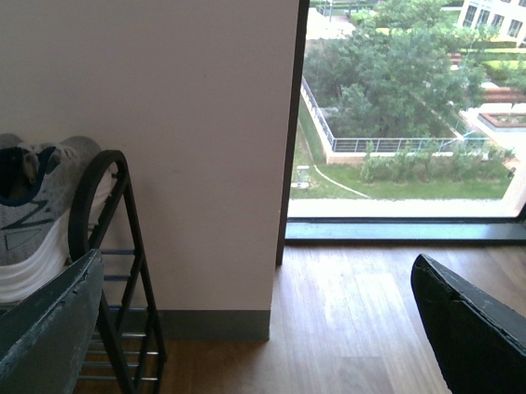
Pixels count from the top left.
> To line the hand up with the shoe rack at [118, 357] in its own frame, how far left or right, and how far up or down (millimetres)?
140 millimetres left / 340 millimetres down.
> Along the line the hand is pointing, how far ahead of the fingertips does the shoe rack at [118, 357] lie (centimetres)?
About 20.3 centimetres.
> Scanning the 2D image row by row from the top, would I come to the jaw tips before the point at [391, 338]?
Yes.
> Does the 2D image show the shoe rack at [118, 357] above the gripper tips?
No.
